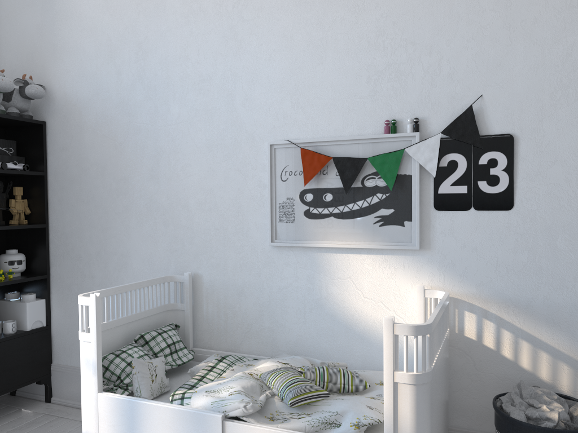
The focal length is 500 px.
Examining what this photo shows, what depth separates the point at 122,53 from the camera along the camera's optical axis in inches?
107

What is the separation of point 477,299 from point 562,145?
0.68 metres

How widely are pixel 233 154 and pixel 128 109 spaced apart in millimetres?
701

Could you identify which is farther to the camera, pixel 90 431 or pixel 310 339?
pixel 310 339

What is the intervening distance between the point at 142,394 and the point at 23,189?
5.55ft

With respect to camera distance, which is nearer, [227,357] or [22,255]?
[227,357]

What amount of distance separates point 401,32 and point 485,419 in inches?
65.0

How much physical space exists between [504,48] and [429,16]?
13.1 inches

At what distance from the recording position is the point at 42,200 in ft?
9.70

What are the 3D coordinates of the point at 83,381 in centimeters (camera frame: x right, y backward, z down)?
(-82, -201, 65)

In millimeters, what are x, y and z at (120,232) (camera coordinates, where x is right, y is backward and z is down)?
(-931, -2767, 66)

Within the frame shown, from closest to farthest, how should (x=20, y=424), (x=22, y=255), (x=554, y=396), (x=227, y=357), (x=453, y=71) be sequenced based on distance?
1. (x=554, y=396)
2. (x=453, y=71)
3. (x=227, y=357)
4. (x=20, y=424)
5. (x=22, y=255)

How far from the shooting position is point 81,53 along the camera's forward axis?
2.83 metres

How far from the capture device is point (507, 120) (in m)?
1.98

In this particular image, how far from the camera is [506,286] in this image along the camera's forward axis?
2003 millimetres

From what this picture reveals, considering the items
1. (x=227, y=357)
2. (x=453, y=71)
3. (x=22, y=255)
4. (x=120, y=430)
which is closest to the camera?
(x=120, y=430)

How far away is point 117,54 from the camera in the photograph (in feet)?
8.97

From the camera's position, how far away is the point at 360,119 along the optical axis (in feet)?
7.26

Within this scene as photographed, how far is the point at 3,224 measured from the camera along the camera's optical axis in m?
2.92

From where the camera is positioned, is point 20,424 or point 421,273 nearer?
point 421,273

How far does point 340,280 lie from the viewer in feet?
7.47

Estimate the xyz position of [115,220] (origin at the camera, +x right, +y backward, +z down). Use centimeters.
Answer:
(-96, -278, 0)

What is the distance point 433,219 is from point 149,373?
1.33 metres
